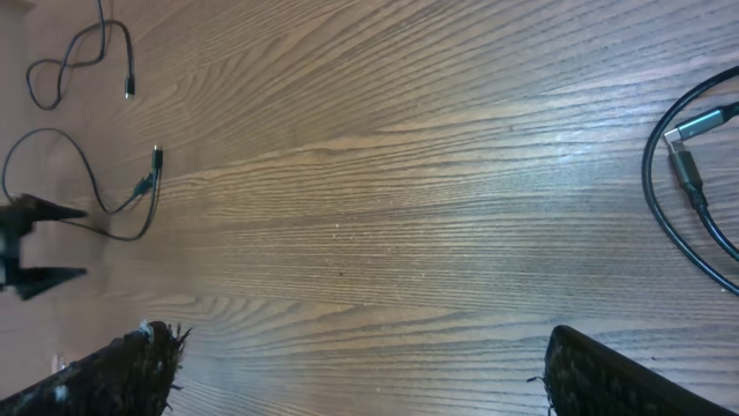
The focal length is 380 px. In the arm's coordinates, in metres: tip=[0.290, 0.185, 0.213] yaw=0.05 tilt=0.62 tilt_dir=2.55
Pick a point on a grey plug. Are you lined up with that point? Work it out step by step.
Grey plug: at (686, 171)
Where the gripper would land, going straight down: (511, 233)
Error right in the picture ≈ 0.099 m
Error up in the picture ≈ 0.046 m
Picture right, in the arm's axes = (cos(yaw), sin(yaw)) = (cos(0.05), sin(0.05)) = (0.999, 0.050)
Picture up, in the arm's axes = (-sin(yaw), cos(yaw)) = (-0.050, 0.999)
Move = error right * picture right + error up * picture up = 0.099 * (0.999, 0.050) + 0.046 * (-0.050, 0.999) = (0.097, 0.051) m
Goal = tip + move = (0.290, 0.185) + (0.097, 0.051) = (0.387, 0.236) m
Length of the move = sqrt(0.097^2 + 0.051^2) = 0.110 m
Lined up (within 0.02 m)? 0.110 >= 0.02, so no
